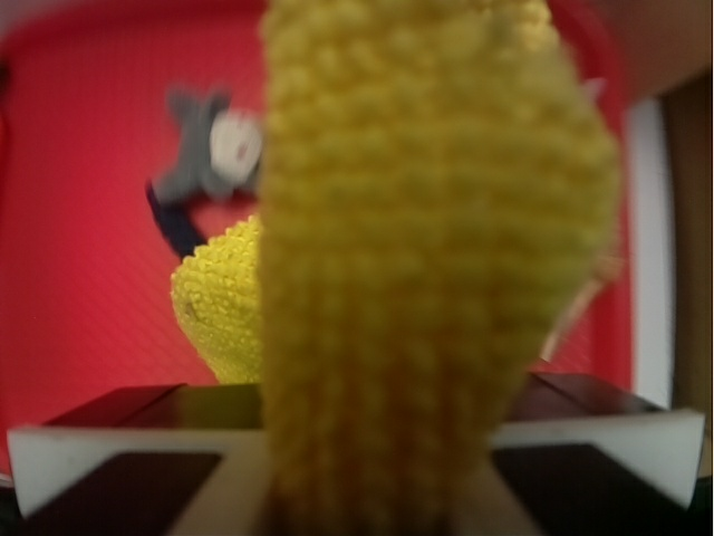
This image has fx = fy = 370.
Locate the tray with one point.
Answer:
<78, 280>
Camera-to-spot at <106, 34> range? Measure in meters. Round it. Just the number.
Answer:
0.20
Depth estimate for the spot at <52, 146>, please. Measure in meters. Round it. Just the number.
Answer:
0.21
